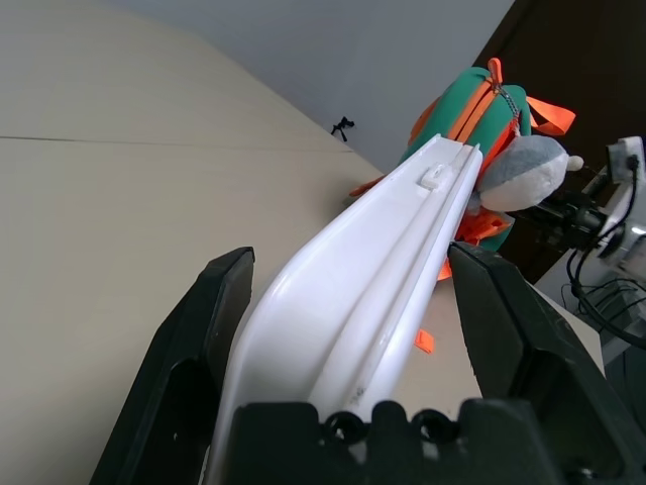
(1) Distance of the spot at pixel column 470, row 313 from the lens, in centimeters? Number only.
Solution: 11.0
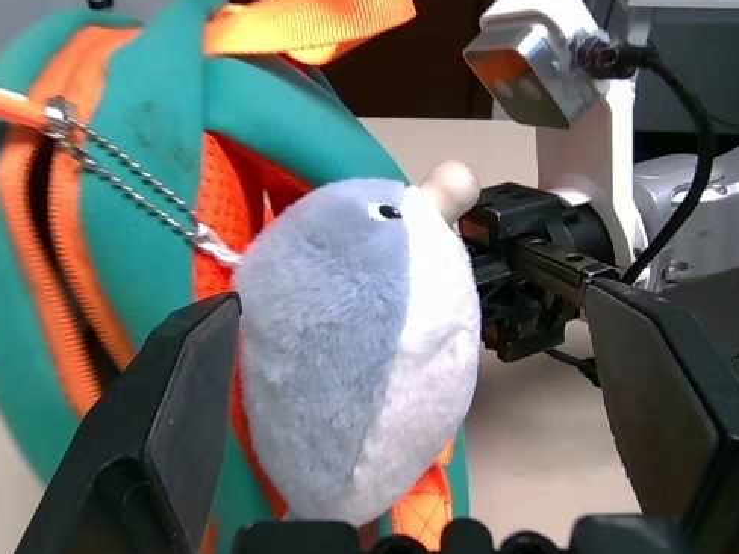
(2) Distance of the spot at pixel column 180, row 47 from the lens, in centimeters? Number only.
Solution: 17.1
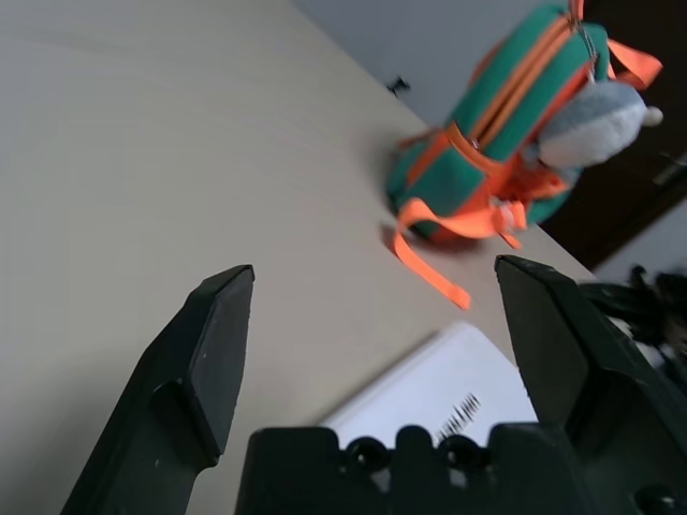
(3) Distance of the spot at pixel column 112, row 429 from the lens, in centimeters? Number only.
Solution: 6.9
